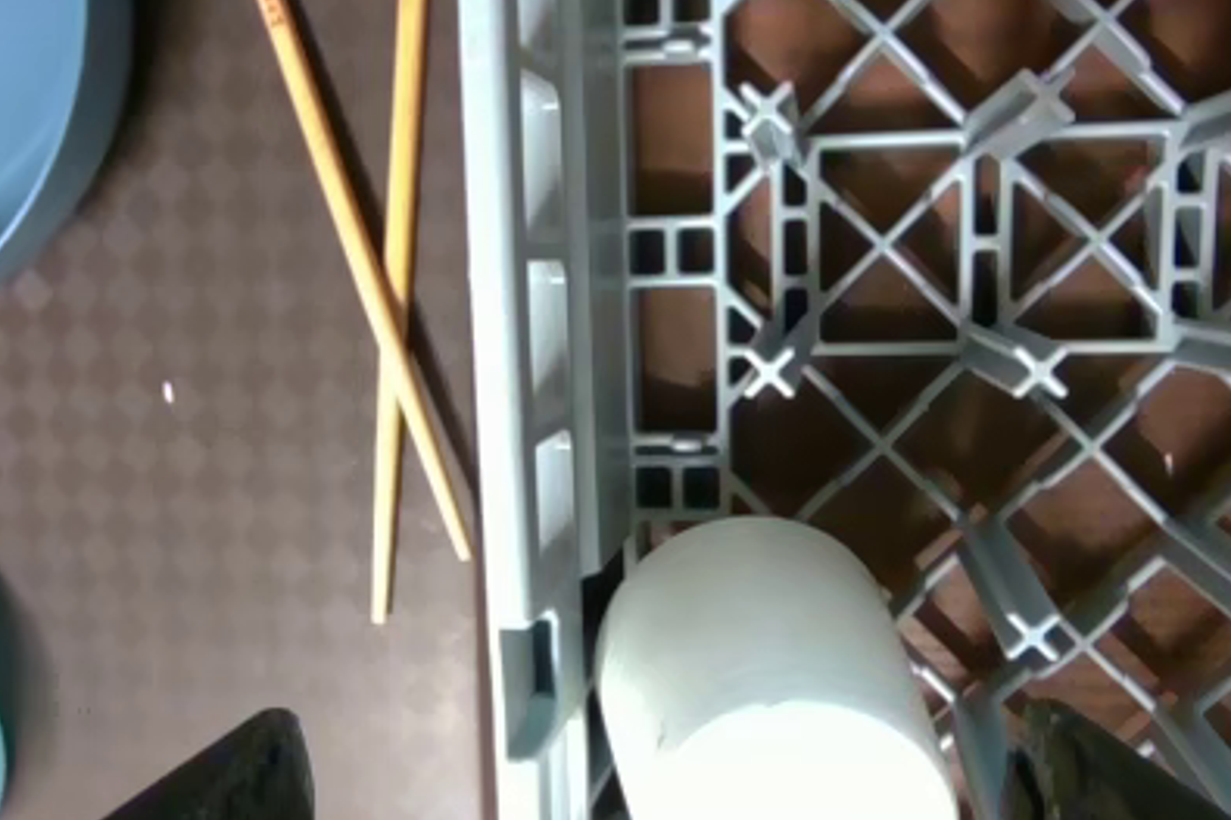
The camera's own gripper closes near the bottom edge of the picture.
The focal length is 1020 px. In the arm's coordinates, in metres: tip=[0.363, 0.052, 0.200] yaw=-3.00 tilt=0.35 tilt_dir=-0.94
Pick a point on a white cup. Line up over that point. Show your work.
White cup: at (765, 718)
Where the gripper would land: (765, 463)
Gap right in the image ≈ 0.007 m
Gap up in the image ≈ -0.027 m
Image right, in the arm's axes = (cos(yaw), sin(yaw)) = (cos(-3.00), sin(-3.00)) = (-0.990, -0.141)
Image up, in the arm's axes = (-sin(yaw), cos(yaw)) = (0.141, -0.990)
Move = gap right × image right + gap up × image up = 0.007 × (-0.990, -0.141) + (-0.027) × (0.141, -0.990) = (-0.011, 0.026) m
Target = tip + move = (0.363, 0.052) + (-0.011, 0.026) = (0.352, 0.078) m
Distance to move = √((-0.011)² + 0.026²) = 0.028 m
Lined up before moving (within 0.02 m)? 0.028 ≥ 0.02, so no
